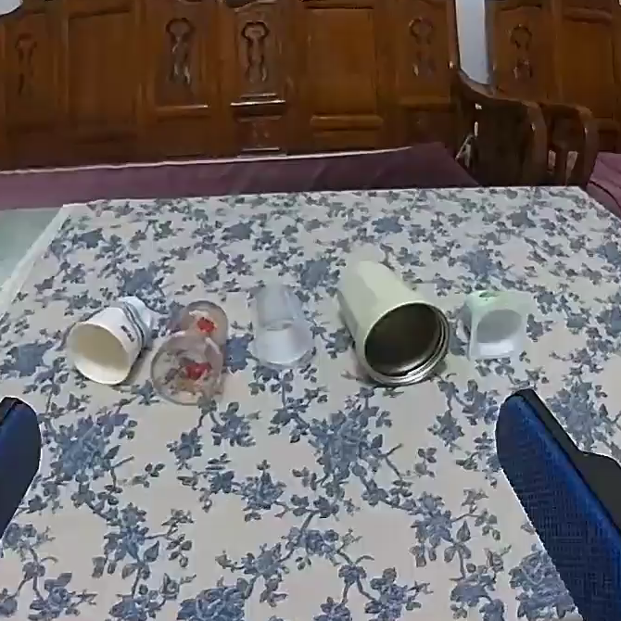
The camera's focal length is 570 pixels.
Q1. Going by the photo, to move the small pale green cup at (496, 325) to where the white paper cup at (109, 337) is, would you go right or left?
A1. Left.

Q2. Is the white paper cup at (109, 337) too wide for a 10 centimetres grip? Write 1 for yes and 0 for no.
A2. 0

